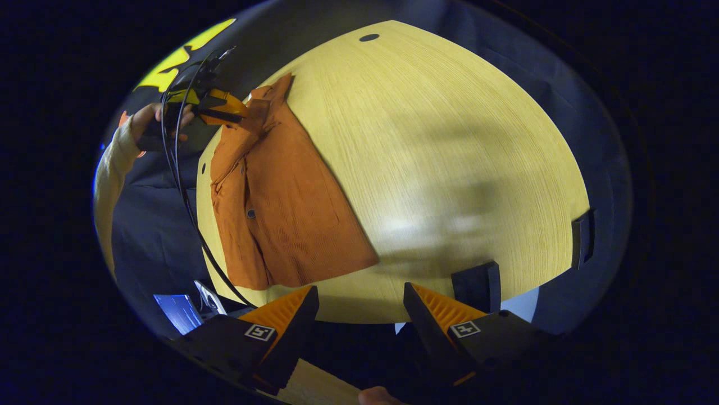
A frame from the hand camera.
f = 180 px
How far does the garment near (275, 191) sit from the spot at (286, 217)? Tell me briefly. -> Approximately 6.4 cm.
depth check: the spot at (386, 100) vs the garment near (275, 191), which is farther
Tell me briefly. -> The garment near (275, 191), I'd say.
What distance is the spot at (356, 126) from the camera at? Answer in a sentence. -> The spot at (356, 126) sits about 24.6 cm away.
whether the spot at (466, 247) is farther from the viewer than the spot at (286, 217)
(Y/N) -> N.
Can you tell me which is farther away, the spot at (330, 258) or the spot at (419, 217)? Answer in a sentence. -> The spot at (330, 258) is the more distant one.
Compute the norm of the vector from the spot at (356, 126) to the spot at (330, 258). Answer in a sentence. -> My estimate is 22.4 cm.
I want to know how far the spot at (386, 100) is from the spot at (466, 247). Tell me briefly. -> Best guess: 25.3 cm.
